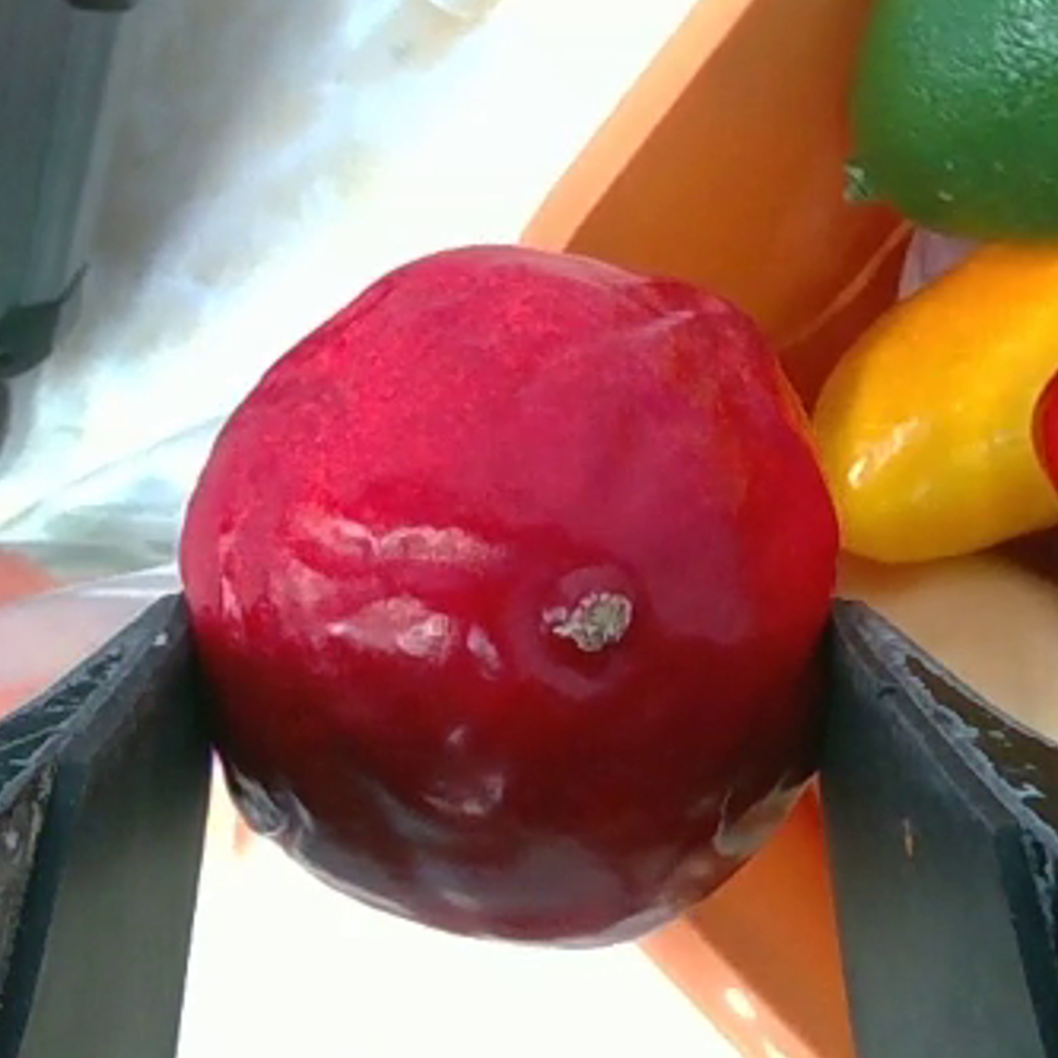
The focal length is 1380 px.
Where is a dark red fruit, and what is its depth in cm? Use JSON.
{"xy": [487, 497], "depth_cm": 11.5}
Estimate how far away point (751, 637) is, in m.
0.123
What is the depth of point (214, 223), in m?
0.445
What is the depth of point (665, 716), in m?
0.119
